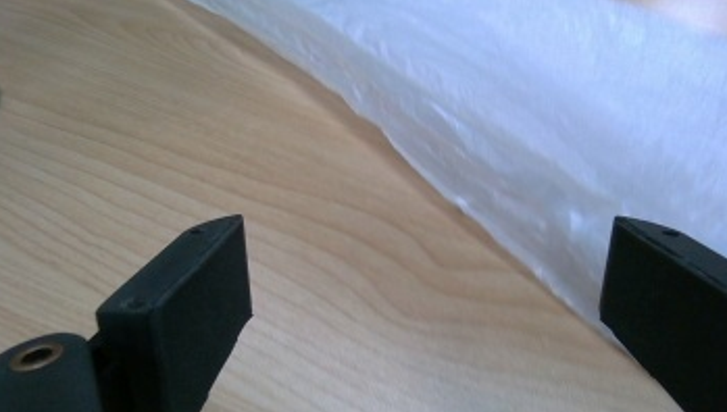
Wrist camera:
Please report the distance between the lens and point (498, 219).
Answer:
Looks like 178 millimeters.
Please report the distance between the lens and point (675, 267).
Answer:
Looks like 72 millimeters.
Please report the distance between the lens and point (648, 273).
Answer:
Looks like 78 millimeters.
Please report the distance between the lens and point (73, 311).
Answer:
Looks like 169 millimeters.
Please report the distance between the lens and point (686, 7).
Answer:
Looks like 299 millimeters.
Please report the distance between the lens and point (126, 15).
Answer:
Looks like 365 millimeters.
